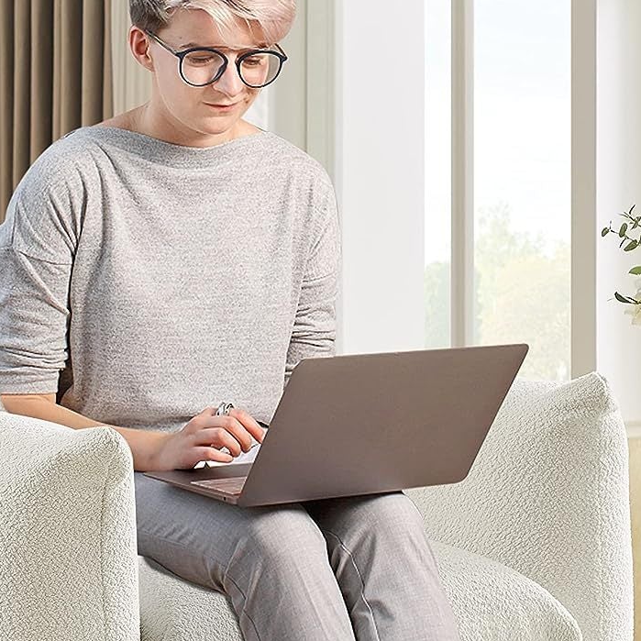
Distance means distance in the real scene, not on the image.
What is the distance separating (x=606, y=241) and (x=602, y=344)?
177 millimetres

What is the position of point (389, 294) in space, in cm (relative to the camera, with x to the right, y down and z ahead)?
(13, -5, 750)

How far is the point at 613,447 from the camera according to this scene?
4.80 metres

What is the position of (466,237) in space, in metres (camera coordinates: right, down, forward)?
(0.26, -0.15, 7.23)

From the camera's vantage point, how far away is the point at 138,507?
440 centimetres

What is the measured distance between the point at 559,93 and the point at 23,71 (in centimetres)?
137

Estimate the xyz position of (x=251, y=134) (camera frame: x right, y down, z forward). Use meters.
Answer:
(-0.08, -0.22, 4.84)

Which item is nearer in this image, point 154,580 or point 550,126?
point 154,580

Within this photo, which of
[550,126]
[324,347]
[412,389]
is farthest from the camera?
[550,126]

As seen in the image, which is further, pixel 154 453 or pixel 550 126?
pixel 550 126

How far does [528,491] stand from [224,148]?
1.80 feet

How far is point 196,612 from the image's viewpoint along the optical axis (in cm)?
417

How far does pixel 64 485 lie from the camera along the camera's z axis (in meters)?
3.97

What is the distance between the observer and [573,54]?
688 centimetres

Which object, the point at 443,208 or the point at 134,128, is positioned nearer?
the point at 134,128

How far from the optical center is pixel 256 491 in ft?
13.6

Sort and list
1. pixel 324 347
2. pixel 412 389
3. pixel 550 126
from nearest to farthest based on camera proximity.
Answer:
pixel 412 389 < pixel 324 347 < pixel 550 126

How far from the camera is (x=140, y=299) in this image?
4.58 m

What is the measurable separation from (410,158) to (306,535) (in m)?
3.27

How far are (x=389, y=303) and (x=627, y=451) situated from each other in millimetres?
2473

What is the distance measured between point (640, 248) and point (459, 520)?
2.08m

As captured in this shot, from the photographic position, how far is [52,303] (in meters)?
4.54

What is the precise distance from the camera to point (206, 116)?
15.1 ft
